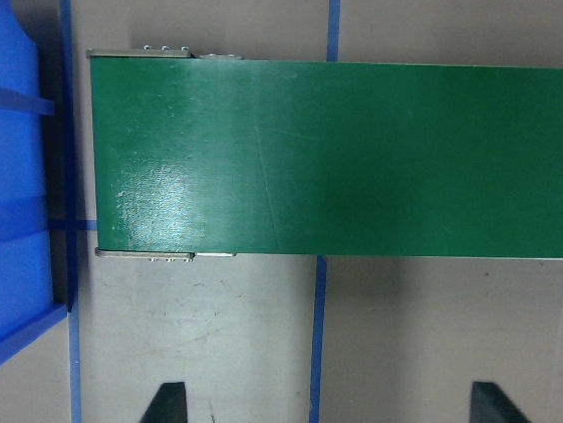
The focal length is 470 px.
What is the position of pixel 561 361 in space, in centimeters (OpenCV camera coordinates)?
(27.8, 14.9, 44.9)

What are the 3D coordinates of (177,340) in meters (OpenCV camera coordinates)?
(-0.102, 0.126, 0.458)

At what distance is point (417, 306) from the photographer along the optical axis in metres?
0.45

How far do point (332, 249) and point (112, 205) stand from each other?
0.18m

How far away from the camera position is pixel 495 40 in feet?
1.36

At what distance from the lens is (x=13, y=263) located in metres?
0.39

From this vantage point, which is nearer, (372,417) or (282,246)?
(282,246)

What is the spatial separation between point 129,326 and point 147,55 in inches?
10.01

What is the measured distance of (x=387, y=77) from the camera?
1.165 ft

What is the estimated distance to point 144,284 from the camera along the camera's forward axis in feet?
1.48

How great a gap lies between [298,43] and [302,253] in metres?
0.19

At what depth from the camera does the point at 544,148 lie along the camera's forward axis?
14.12 inches

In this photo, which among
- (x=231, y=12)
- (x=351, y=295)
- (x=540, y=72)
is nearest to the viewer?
(x=540, y=72)

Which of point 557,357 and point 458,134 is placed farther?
point 557,357

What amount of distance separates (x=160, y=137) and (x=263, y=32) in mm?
139

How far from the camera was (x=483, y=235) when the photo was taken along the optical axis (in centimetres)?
36.7

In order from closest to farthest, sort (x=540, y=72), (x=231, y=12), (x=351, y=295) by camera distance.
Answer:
(x=540, y=72), (x=231, y=12), (x=351, y=295)

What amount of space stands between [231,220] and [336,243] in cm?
8.6

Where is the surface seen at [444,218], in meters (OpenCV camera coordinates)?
(0.129, 0.006, 0.367)

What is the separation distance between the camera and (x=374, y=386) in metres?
0.46

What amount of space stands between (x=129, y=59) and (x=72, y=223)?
17.5 cm

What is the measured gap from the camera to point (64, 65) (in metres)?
0.43

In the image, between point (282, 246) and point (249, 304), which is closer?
point (282, 246)
